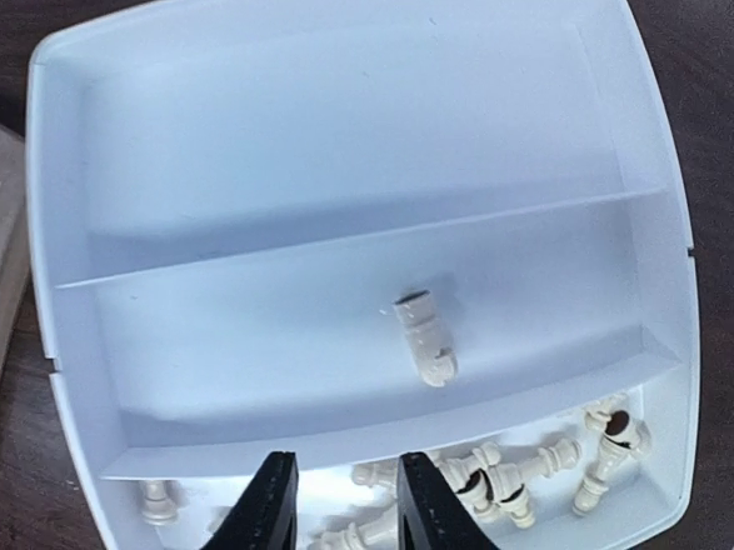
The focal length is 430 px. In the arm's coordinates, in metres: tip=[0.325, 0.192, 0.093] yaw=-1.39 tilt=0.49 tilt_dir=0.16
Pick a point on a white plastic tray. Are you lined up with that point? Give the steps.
White plastic tray: pixel (268, 156)
Going straight down, the gripper lands at: (344, 392)
Offset right in the image: about -0.031 m
Offset up in the image: about 0.099 m
Image right, in the arm's axes = (cos(yaw), sin(yaw)) = (cos(-1.39), sin(-1.39)) = (0.180, -0.984)
Image up, in the arm's axes = (-sin(yaw), cos(yaw)) = (0.984, 0.180)
Move = offset right * image right + offset up * image up = -0.031 * (0.180, -0.984) + 0.099 * (0.984, 0.180) = (0.092, 0.048) m
Goal = tip + move = (0.325, 0.192) + (0.092, 0.048) = (0.417, 0.240) m
Length of the move = sqrt(0.092^2 + 0.048^2) = 0.104 m
Lined up (within 0.02 m)? 0.104 >= 0.02, so no
